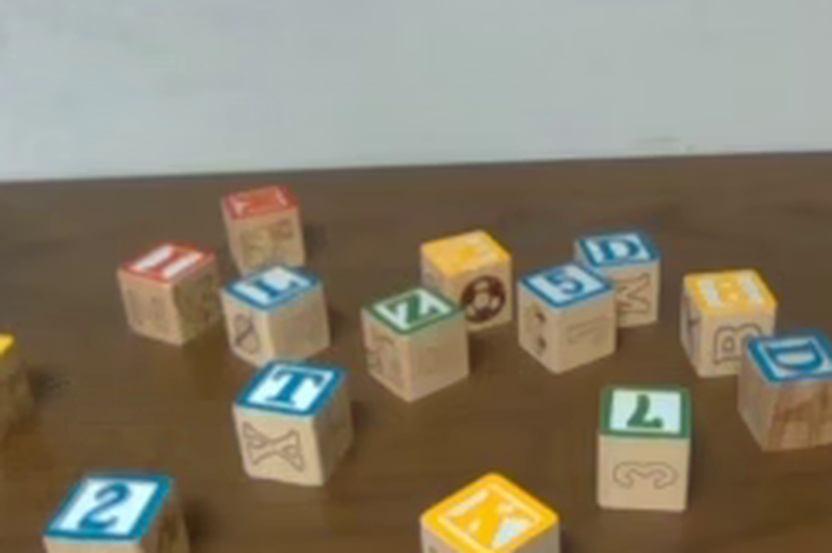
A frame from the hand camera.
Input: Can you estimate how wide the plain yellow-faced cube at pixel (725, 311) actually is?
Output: 3.6 cm or so.
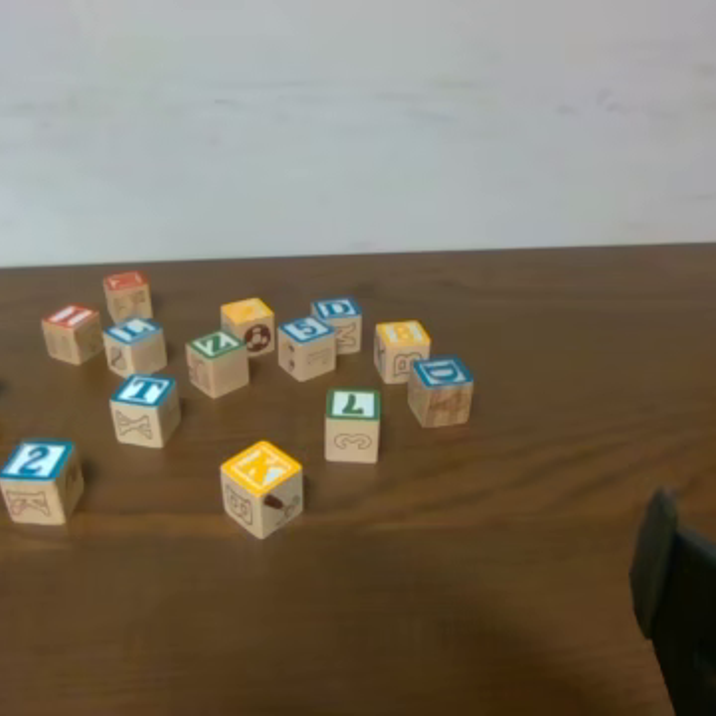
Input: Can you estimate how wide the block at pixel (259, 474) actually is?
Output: 4.6 cm or so.
